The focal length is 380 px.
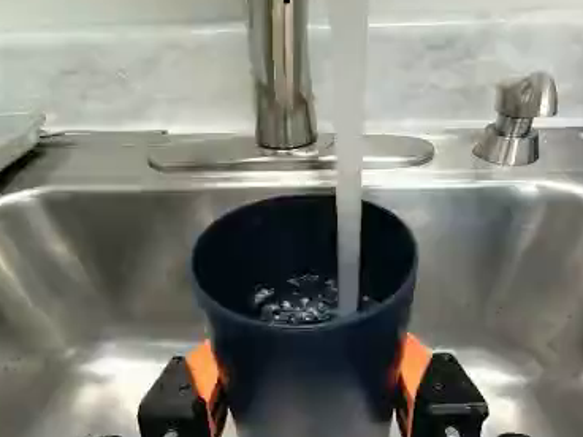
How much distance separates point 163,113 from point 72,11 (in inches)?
5.05

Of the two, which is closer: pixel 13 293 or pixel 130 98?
pixel 13 293

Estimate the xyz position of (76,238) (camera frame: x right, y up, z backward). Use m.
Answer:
(-0.203, -0.020, -0.368)

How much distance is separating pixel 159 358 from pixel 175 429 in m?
0.326

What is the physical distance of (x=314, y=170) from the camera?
33.1 cm

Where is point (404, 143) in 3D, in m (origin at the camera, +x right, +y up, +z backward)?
(0.105, 0.068, -0.360)

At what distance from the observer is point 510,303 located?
13.38 inches

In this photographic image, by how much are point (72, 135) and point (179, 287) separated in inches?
8.34

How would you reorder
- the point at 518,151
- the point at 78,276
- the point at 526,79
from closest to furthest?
the point at 526,79 → the point at 518,151 → the point at 78,276

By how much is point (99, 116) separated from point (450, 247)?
39.6 centimetres

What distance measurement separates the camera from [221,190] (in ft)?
1.105

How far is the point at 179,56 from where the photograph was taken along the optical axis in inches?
16.17

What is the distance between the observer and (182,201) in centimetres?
34.5

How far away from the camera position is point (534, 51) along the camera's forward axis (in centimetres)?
37.4

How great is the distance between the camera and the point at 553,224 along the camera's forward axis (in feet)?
0.996

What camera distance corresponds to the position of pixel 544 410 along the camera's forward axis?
0.323m
